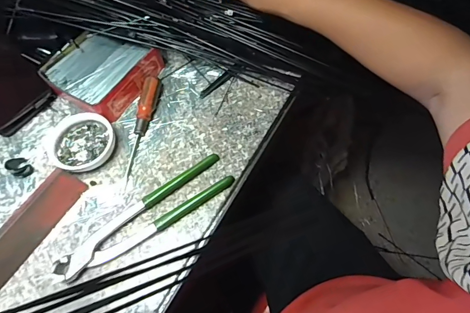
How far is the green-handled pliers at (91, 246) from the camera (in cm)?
39.2
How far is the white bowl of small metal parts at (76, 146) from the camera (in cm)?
42.7
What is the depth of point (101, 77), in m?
0.45
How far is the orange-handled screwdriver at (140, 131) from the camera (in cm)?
43.8
